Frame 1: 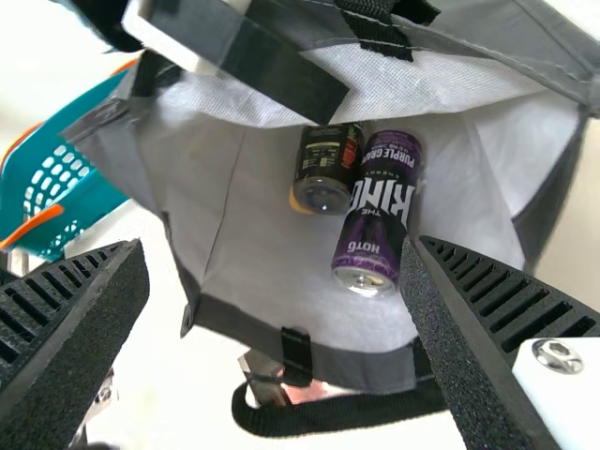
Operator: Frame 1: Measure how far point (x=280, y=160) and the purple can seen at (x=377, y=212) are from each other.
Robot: ~0.146 metres
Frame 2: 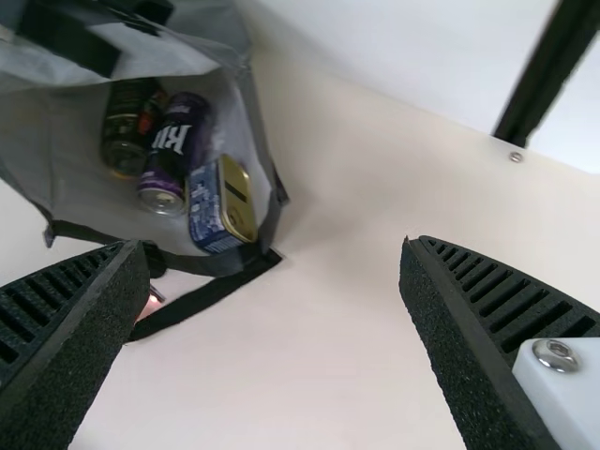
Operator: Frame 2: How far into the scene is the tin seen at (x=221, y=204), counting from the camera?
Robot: ~0.359 metres
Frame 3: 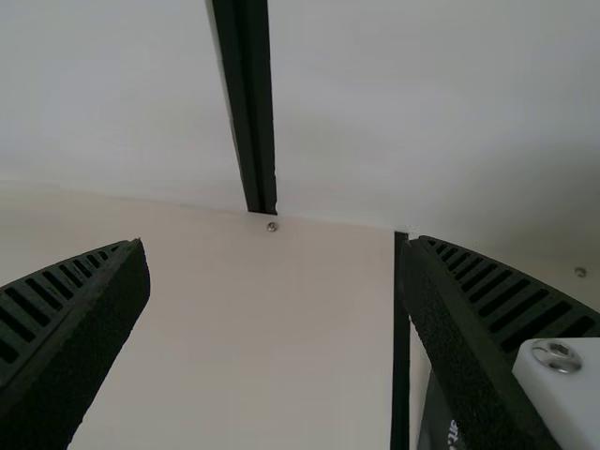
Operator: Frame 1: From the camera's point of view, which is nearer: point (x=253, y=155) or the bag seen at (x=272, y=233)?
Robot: the bag seen at (x=272, y=233)
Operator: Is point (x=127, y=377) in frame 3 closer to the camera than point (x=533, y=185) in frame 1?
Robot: no
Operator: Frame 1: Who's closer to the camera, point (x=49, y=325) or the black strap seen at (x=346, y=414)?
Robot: point (x=49, y=325)
